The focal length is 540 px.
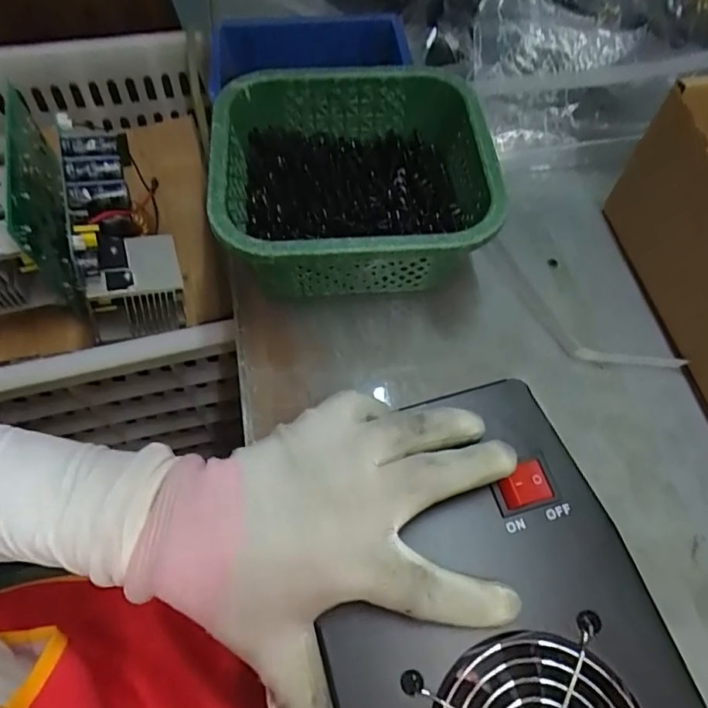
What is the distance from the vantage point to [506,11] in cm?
38.9

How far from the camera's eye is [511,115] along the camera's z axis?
1.343ft

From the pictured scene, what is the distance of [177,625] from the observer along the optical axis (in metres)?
0.38

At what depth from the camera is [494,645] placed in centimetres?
23.4

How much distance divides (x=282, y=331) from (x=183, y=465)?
14.7 centimetres

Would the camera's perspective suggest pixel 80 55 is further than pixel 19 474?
Yes

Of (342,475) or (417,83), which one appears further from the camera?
(417,83)

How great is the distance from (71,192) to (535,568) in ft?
1.34

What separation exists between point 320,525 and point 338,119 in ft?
0.93

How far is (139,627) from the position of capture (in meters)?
0.38

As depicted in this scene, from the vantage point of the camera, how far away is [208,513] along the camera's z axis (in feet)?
0.78

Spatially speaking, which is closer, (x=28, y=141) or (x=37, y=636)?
(x=37, y=636)

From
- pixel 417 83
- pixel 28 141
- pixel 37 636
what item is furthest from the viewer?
pixel 28 141

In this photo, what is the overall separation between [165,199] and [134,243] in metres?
0.10

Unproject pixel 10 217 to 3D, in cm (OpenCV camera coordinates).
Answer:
(-25.2, -10.0, 39.4)

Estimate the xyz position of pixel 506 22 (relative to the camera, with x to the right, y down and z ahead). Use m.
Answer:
(0.107, -0.232, 0.377)

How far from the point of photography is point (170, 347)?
427 millimetres

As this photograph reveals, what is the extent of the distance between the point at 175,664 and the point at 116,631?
4.7 centimetres

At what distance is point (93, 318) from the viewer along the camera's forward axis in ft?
1.43

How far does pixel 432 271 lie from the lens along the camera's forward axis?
355mm

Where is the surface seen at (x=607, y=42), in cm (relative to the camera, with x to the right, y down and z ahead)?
(17.5, -21.5, 37.2)

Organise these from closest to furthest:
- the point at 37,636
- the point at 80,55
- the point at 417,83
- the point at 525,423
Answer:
the point at 525,423 < the point at 37,636 < the point at 417,83 < the point at 80,55

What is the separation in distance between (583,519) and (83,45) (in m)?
0.78
